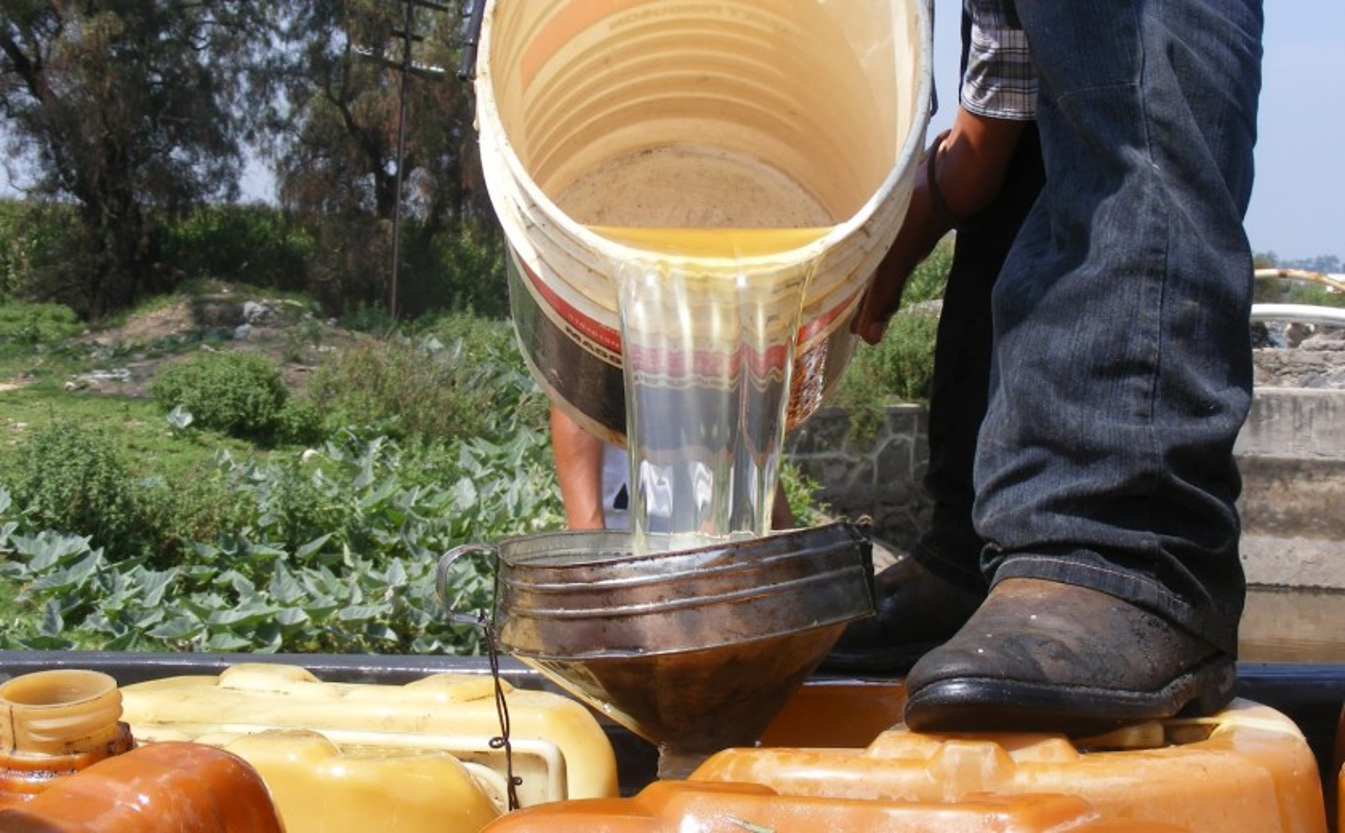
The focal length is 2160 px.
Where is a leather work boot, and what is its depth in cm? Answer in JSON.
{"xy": [1065, 665], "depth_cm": 158.2}
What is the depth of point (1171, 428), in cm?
166.8
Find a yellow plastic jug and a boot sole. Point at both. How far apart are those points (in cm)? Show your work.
Yellow plastic jug: at (391, 721), depth ~ 190.2 cm
Boot sole: at (1063, 704), depth ~ 157.6 cm
Offset across the image ~ 53.6 cm
Depth offset = 190.2 - 157.6 = 32.6 cm
Distance = sqrt(offset across the image**2 + depth offset**2) = sqrt(53.6**2 + 32.6**2) = 62.7 cm
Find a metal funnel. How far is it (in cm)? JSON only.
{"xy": [679, 625], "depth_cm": 165.5}
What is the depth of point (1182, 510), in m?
1.680
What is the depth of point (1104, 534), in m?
1.662
